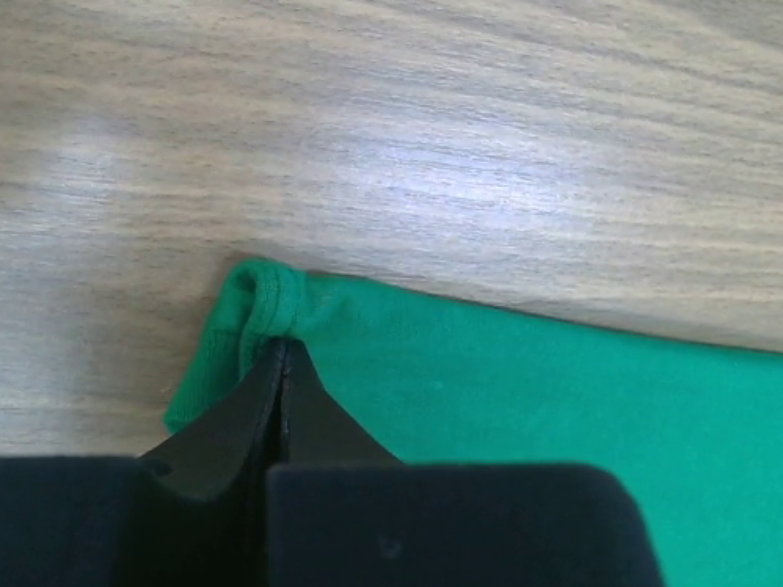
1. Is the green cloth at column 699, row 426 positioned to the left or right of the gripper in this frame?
Right.
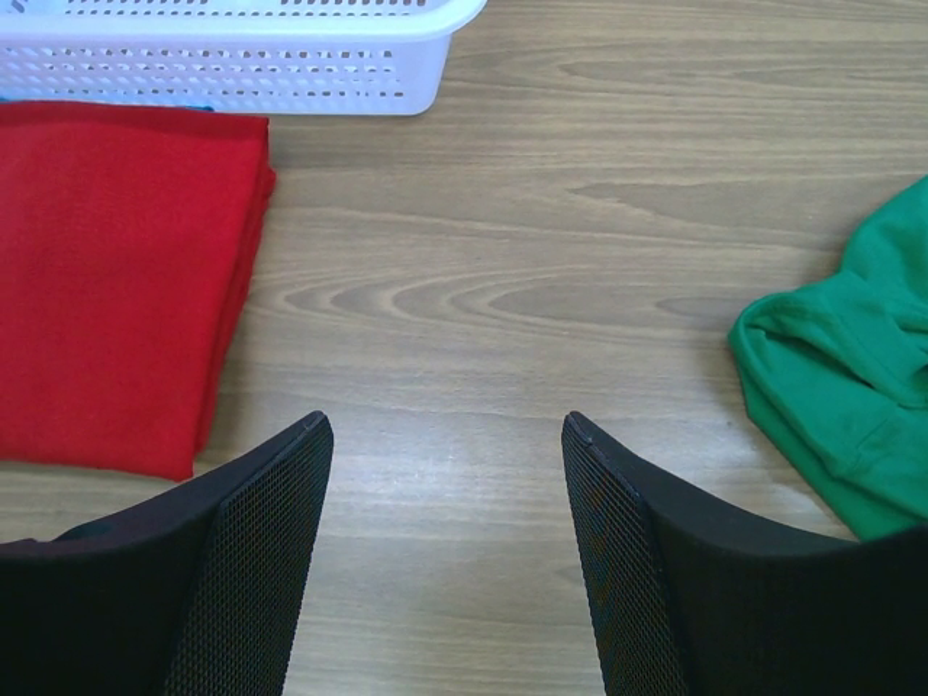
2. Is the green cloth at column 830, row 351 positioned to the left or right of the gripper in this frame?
Right.
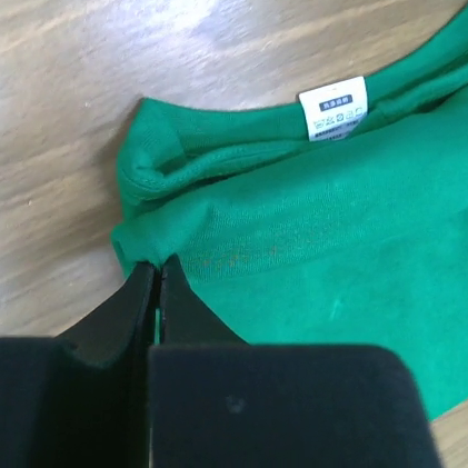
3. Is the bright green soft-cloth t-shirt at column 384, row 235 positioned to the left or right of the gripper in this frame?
Right.
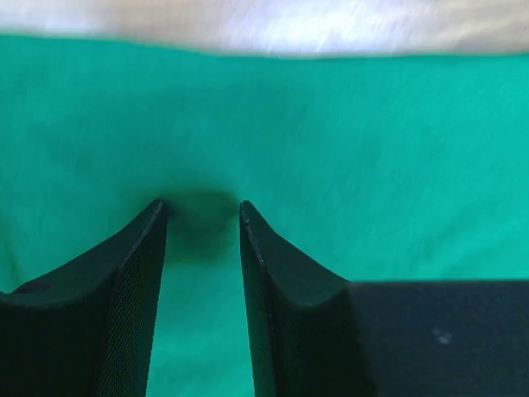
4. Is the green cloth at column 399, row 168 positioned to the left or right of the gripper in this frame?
Right.
